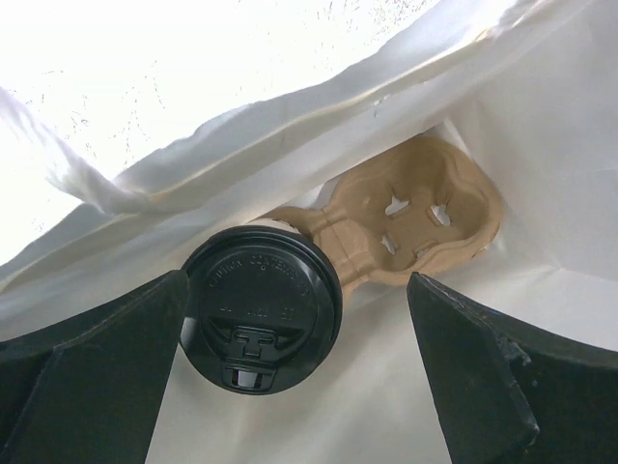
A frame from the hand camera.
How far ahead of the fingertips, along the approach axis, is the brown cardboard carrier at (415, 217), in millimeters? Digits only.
119
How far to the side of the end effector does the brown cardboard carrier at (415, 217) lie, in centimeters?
9 to the right
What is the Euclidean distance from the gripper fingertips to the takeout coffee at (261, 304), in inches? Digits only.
2
